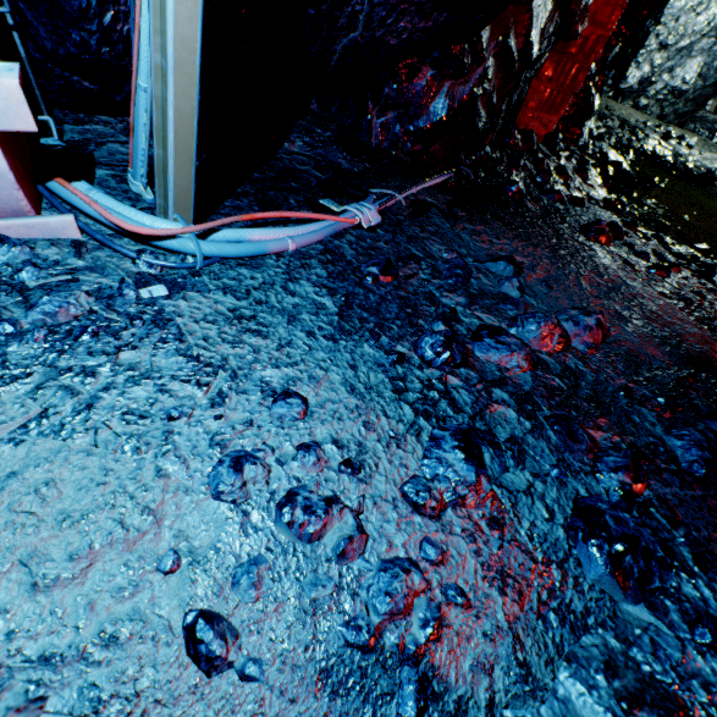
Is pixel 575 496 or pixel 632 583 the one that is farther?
pixel 575 496

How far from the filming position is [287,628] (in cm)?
100

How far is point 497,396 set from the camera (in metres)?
1.79

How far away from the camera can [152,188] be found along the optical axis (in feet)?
7.01

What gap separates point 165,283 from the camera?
5.42 feet

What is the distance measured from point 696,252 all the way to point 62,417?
6.13 meters

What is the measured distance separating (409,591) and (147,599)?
670mm

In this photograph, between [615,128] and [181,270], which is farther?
[615,128]

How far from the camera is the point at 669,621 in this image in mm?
1285

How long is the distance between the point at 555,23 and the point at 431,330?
134 inches

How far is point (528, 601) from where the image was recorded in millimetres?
1236

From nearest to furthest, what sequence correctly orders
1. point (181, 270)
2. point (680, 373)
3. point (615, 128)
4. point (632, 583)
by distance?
point (632, 583), point (181, 270), point (680, 373), point (615, 128)

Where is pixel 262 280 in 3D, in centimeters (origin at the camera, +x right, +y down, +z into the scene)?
(-47, -38, 185)

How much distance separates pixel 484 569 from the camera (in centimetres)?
125

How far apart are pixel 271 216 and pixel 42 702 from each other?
6.48ft

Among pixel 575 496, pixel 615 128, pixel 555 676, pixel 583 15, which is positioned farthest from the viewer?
pixel 615 128

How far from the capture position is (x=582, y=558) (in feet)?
4.50

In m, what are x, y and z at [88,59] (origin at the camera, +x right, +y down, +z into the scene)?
(-1.44, -1.60, 1.98)

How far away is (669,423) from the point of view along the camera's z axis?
6.65 feet

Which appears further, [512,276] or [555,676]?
[512,276]

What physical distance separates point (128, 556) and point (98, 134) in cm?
254

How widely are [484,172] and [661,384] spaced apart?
2.73m

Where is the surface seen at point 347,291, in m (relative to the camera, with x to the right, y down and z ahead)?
(-0.06, -0.35, 1.98)
